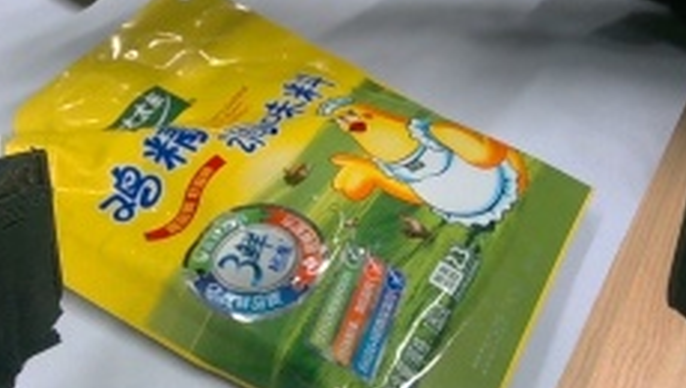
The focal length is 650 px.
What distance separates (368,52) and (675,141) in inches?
5.91

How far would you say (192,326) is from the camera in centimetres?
18.7

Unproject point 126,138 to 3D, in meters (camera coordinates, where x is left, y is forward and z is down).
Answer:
(0.077, 0.225, -0.020)

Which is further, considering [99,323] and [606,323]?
[606,323]

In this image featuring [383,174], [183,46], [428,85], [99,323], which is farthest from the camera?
[428,85]

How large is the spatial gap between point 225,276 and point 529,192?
0.345 feet

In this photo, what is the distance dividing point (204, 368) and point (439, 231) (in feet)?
0.269

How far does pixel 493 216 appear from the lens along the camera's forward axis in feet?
0.695

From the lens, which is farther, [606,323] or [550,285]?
[606,323]

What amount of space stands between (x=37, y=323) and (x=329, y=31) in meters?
0.265

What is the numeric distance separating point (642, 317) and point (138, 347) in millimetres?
174

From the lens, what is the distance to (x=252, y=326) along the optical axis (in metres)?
0.180

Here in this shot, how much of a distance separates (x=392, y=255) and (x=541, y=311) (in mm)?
56

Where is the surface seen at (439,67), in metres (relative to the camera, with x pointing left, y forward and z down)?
(-0.046, 0.309, -0.061)

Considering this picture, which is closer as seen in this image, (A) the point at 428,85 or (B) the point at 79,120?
(B) the point at 79,120

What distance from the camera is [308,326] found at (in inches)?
7.11

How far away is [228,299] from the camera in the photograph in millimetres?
184

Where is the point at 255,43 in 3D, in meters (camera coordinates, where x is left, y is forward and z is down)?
(0.037, 0.266, -0.063)

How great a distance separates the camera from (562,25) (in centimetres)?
34.7

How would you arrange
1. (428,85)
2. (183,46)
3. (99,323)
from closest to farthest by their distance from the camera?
1. (99,323)
2. (183,46)
3. (428,85)

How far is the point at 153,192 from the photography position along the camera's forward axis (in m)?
0.211

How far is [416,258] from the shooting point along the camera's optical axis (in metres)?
0.197

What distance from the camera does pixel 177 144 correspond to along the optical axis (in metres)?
0.224
